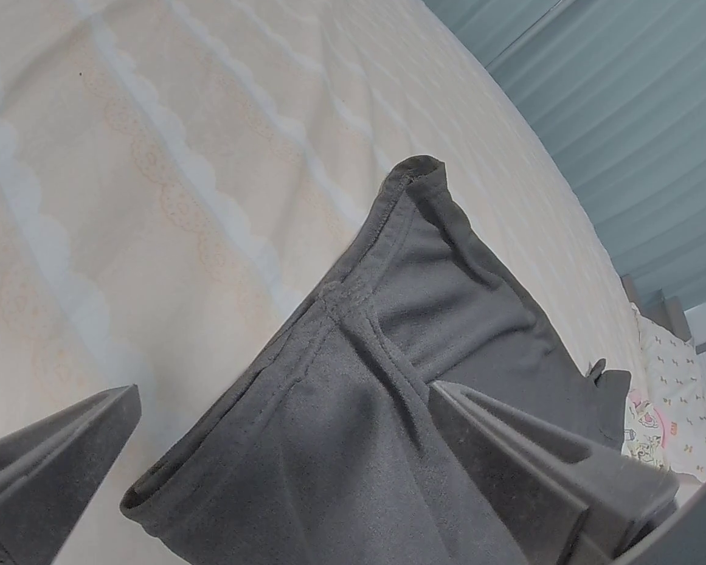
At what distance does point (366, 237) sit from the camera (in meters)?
0.188

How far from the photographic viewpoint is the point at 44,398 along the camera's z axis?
7.1 centimetres

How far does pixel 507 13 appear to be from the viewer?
1047 millimetres

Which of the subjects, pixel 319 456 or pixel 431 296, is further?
pixel 431 296

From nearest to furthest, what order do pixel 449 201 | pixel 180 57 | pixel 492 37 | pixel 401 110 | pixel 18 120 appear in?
1. pixel 18 120
2. pixel 180 57
3. pixel 449 201
4. pixel 401 110
5. pixel 492 37

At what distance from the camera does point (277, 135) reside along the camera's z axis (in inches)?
6.93

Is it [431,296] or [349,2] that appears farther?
[349,2]

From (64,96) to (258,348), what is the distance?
154 mm

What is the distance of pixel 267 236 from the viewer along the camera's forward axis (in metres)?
0.150

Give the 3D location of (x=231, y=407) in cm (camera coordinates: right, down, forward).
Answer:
(-4.3, 4.8, 11.0)

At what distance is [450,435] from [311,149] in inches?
6.89

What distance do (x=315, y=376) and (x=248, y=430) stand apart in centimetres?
3.7

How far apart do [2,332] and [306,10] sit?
1.325 feet

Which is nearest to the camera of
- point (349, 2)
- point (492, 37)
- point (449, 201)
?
point (449, 201)

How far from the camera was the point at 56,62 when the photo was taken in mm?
90

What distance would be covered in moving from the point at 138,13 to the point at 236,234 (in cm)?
18.1

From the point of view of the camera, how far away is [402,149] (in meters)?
0.273

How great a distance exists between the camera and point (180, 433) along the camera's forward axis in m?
0.099

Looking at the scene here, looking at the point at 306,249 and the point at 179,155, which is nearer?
the point at 179,155

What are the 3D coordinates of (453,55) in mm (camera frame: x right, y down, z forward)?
(292, -577, 702)

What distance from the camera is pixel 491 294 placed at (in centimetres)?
26.5

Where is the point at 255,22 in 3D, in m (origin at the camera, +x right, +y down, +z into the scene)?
(-0.077, -0.228, 0.212)

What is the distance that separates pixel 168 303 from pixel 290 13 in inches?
13.02
